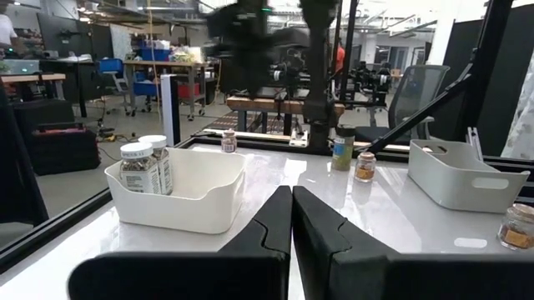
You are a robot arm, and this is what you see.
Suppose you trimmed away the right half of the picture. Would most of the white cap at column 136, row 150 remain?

Yes

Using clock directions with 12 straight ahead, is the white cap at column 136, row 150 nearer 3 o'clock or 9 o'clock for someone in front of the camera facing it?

3 o'clock

